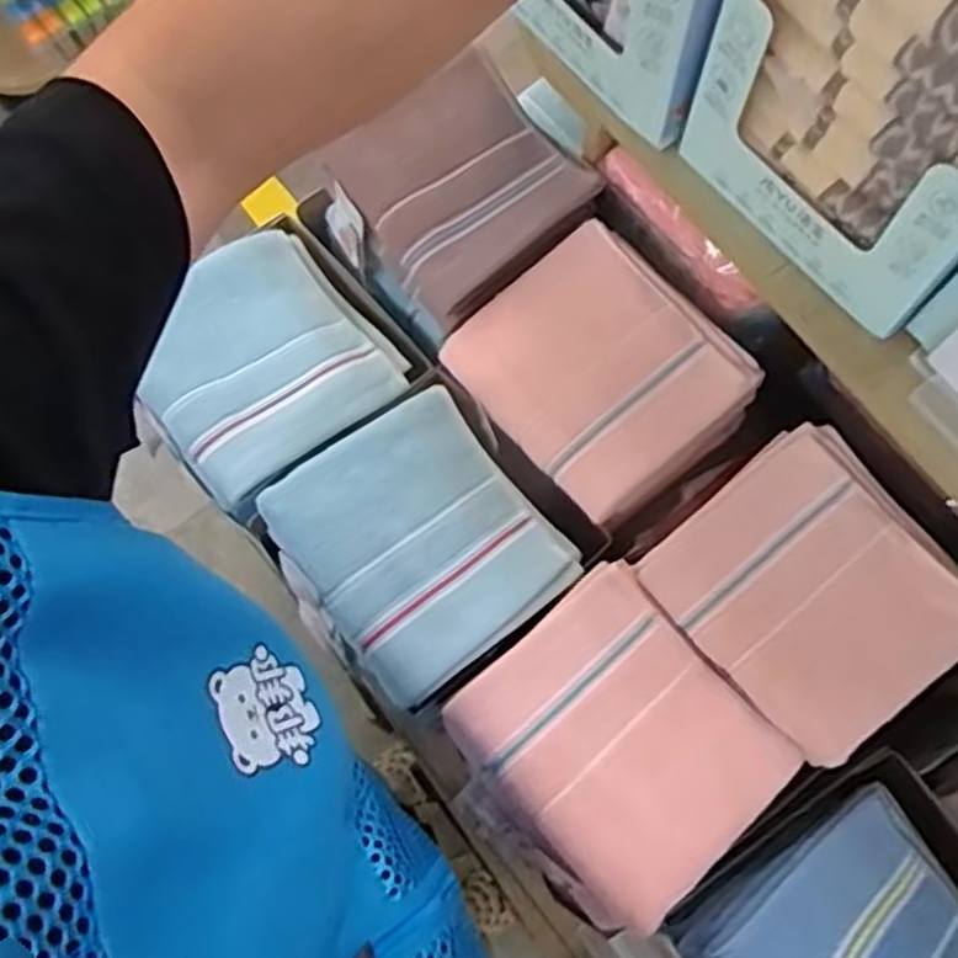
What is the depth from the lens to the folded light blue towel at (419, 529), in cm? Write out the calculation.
Edges: (333, 444), (496, 647)
True size parallel to the image plane: about 18.5 cm
Size in pixels = sqrt((496 - 333)^2 + (647 - 444)^2) = 260 px
Focal length: about 880 px
Distance from the camera = focal length * true size / size in pixels = 880 * 18.5 / 260 = 62.6 cm
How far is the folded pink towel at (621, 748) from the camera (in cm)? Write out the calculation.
Edges: (516, 644), (719, 861)
True size parallel to the image plane: about 19.6 cm
Size in pixels = sqrt((719 - 516)^2 + (861 - 644)^2) = 297 px
Distance from the camera = focal length * true size / size in pixels = 880 * 19.6 / 297 = 58.1 cm
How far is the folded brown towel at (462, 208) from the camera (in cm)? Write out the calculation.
Edges: (383, 260), (539, 129)
True size parallel to the image plane: about 16.3 cm
Size in pixels = sqrt((539 - 383)^2 + (260 - 129)^2) = 204 px
Distance from the camera = focal length * true size / size in pixels = 880 * 16.3 / 204 = 70.3 cm
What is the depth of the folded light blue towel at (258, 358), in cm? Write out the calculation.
Edges: (162, 436), (340, 294)
True size parallel to the image plane: about 18.2 cm
Size in pixels = sqrt((340 - 162)^2 + (436 - 294)^2) = 228 px
Distance from the camera = focal length * true size / size in pixels = 880 * 18.2 / 228 = 70.2 cm
